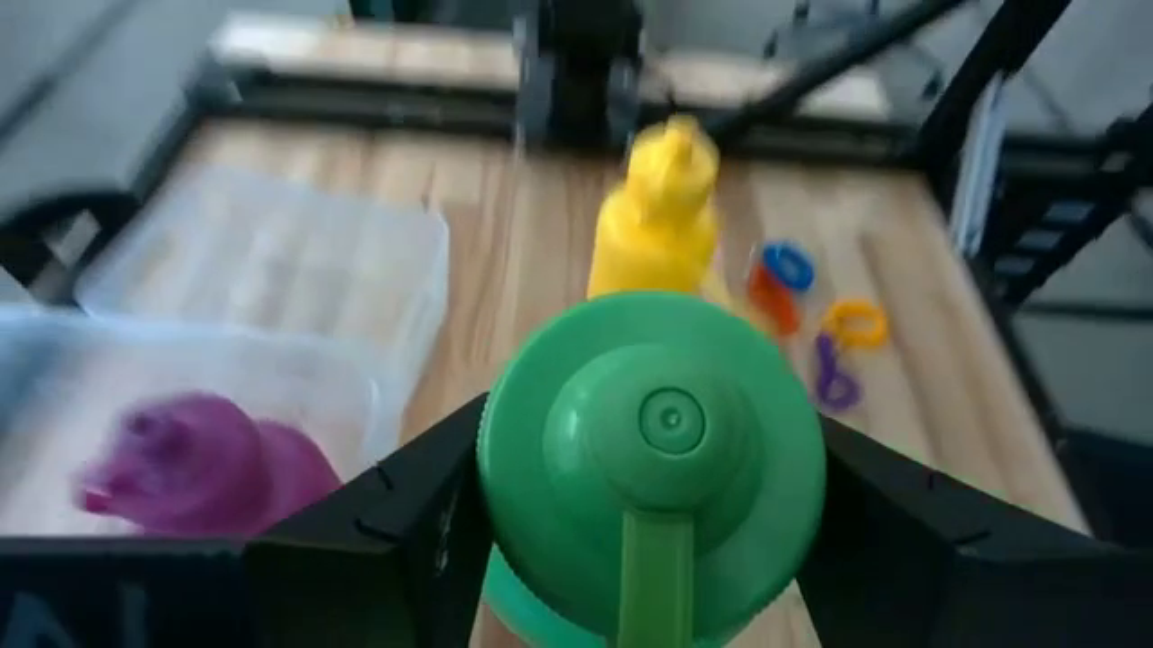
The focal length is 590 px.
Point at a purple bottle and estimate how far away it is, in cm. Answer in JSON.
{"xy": [206, 474], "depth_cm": 19.9}
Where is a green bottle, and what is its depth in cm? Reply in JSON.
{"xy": [651, 449], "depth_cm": 6.9}
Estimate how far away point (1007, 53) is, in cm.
49.7
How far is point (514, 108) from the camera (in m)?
0.59
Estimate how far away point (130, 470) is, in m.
0.18
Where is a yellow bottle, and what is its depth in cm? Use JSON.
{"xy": [654, 245], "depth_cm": 32.9}
